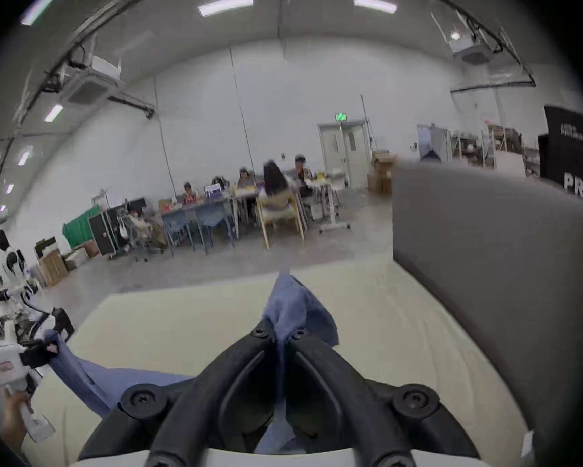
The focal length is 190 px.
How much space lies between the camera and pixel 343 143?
4.982 metres

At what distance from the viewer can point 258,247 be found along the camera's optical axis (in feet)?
8.152

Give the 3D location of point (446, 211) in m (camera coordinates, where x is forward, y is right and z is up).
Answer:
(0.507, 0.515, 0.080)

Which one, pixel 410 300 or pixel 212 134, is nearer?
pixel 410 300

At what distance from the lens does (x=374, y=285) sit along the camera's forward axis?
2.329 feet

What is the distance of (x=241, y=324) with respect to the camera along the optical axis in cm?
62.7

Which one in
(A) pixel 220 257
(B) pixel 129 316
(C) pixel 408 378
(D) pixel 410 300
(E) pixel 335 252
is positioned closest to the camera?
(C) pixel 408 378

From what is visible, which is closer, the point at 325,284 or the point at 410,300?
the point at 410,300

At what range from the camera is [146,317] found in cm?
68.3

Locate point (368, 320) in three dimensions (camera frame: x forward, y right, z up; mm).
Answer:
(563, 257, -282)

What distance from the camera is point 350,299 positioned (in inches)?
26.46

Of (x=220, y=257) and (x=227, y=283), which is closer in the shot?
(x=227, y=283)

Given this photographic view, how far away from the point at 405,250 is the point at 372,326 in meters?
0.448

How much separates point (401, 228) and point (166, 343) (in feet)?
3.661

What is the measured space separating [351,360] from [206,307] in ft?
2.008

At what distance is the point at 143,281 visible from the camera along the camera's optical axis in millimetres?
2029

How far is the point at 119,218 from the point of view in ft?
8.495

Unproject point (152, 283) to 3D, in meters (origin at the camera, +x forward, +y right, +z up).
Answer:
(1.969, -1.773, -0.618)

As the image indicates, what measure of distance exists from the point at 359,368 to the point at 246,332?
0.385 meters

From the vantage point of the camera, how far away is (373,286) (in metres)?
0.711

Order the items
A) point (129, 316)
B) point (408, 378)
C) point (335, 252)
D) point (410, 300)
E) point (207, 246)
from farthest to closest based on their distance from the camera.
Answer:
point (207, 246) > point (335, 252) > point (129, 316) > point (410, 300) > point (408, 378)

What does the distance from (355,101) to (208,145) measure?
4.276 m

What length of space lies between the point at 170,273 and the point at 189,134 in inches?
160.69
